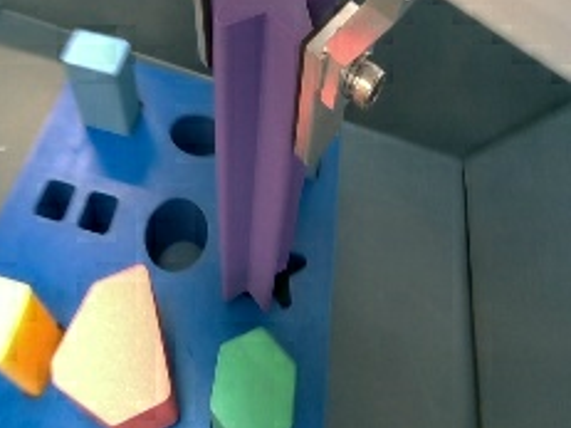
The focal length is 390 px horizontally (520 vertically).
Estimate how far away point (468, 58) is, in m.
0.32
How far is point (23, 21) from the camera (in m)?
0.43
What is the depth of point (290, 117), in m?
0.13
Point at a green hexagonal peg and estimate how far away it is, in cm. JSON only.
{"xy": [255, 379], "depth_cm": 17.7}
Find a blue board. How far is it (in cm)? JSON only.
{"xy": [48, 233], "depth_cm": 25.9}
